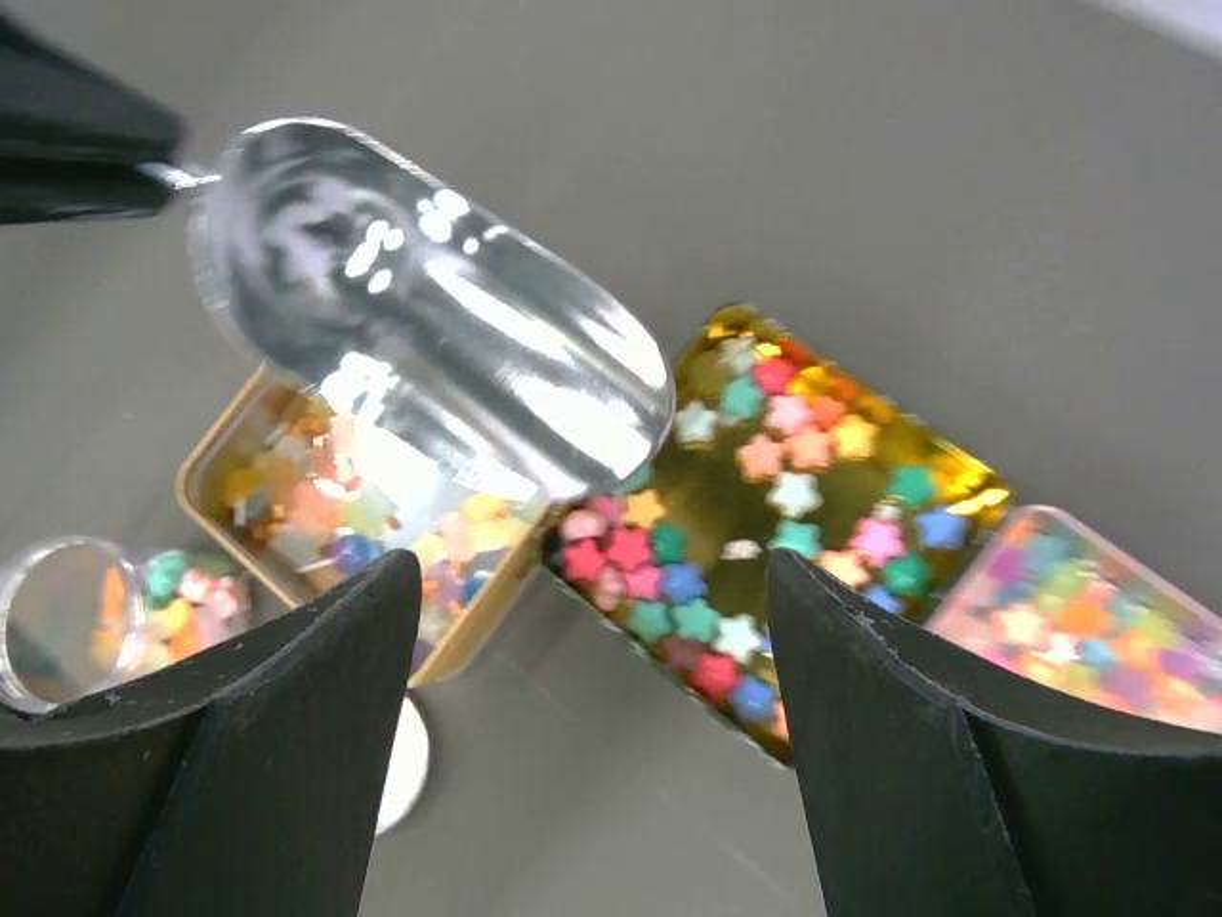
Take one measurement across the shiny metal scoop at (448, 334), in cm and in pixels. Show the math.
Physical size ≈ 11.1 cm
Opposite edges: (208, 181), (646, 460)
Size in the image = sqrt((646 - 208)^2 + (460 - 181)^2) = 519 px
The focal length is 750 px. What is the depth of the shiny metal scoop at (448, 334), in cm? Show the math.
Distance from the camera = focal length * physical size / size in the image = 750 * 11.1 / 519 = 16.0 cm
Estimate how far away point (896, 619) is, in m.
0.11
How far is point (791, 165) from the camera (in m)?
0.45
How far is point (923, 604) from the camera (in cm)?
37.2
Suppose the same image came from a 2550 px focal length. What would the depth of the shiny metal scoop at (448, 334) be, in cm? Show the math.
Distance from the camera = focal length * physical size / size in the image = 2550 * 11.1 / 519 = 54.5 cm
